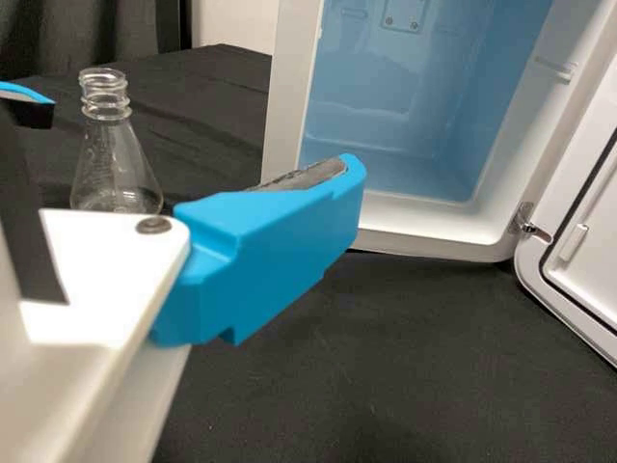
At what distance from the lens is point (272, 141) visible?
362 millimetres

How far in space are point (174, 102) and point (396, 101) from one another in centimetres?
38.5

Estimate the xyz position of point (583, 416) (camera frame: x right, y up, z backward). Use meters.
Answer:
(0.199, -0.131, -0.303)

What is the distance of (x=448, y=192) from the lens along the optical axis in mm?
495

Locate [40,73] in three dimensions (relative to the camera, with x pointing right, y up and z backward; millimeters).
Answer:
(-531, 319, -852)

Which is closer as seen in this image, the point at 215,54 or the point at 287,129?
the point at 287,129

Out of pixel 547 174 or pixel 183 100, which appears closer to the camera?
pixel 547 174

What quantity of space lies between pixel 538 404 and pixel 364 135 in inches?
14.36

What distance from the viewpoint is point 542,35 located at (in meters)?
0.369

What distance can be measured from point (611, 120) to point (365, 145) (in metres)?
0.288

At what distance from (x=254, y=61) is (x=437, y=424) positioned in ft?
2.920

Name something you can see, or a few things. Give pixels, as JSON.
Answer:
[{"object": "flask", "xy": [114, 155]}]

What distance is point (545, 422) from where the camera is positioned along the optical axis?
0.296 m

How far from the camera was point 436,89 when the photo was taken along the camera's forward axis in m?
0.512

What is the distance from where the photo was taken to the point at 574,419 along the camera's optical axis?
0.301m

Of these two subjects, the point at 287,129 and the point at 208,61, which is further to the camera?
the point at 208,61

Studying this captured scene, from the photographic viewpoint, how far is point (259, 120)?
690mm

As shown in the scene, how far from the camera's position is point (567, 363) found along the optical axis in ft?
1.120
